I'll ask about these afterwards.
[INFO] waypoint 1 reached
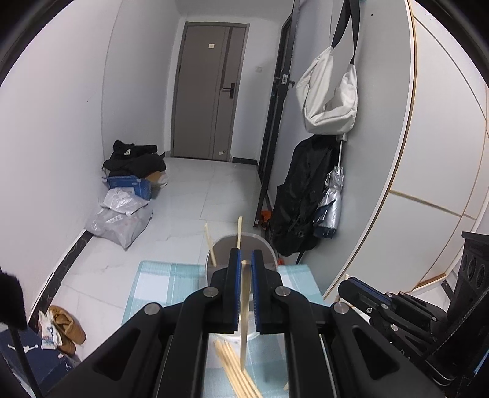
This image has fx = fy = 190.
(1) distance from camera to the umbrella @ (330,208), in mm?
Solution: about 535mm
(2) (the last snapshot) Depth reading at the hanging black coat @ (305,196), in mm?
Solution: about 587mm
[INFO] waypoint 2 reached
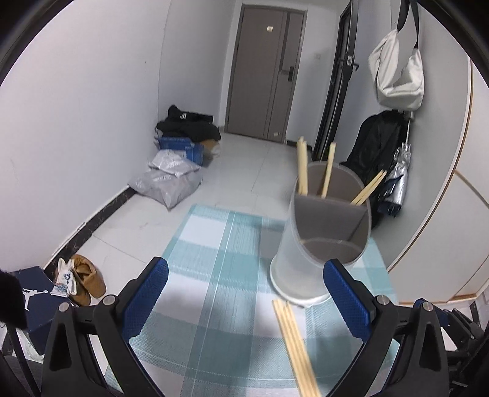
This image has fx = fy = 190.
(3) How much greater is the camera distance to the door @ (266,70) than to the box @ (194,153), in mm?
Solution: about 650mm
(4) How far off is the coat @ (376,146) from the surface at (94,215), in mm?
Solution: about 1262mm
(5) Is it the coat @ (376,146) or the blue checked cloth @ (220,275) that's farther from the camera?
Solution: the coat
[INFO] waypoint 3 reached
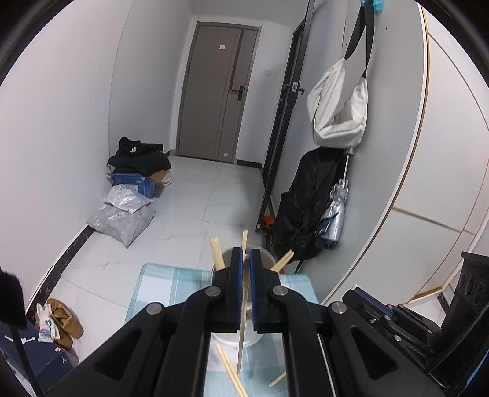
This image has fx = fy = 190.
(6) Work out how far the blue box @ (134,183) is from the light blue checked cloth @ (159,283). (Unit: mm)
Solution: about 1055mm
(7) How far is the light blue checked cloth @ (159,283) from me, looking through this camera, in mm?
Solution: about 389mm
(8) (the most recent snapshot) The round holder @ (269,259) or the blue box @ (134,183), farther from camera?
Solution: the blue box
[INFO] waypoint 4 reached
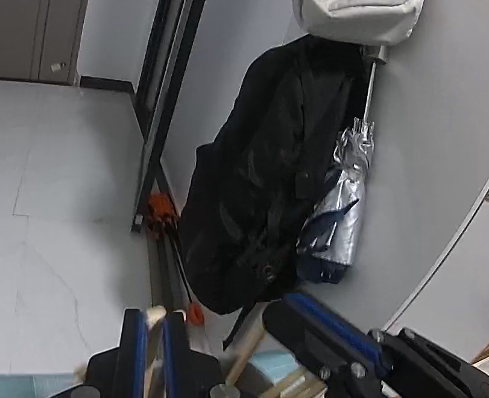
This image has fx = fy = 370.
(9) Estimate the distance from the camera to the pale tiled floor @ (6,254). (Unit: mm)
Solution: about 871mm
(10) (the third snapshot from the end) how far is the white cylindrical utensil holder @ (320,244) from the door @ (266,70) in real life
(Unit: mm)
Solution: about 2516mm
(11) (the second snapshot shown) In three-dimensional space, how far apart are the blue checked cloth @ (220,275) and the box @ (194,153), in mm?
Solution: about 1169mm
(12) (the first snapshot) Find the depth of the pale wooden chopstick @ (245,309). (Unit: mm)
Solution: about 115mm
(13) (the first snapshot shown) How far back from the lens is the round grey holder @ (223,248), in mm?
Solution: about 294mm
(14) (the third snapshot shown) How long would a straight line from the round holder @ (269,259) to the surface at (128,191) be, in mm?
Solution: about 1200mm
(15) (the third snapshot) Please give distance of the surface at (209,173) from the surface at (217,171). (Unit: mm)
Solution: about 115mm
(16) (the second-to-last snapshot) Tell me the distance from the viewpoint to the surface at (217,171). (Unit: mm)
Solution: about 2237mm
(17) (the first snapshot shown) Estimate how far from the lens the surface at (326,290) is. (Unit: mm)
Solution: about 581mm
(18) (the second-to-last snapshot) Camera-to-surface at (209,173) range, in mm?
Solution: about 2169mm
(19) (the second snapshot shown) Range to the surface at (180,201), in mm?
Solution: about 1098mm
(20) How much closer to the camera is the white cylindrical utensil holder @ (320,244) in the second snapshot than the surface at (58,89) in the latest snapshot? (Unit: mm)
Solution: 1847mm
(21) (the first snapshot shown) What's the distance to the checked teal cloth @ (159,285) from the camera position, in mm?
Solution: about 375mm
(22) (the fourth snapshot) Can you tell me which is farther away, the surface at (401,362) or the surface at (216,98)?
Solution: the surface at (216,98)
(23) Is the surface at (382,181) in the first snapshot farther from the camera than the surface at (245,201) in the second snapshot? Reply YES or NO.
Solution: NO
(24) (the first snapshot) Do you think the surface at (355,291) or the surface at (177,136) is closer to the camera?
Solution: the surface at (355,291)
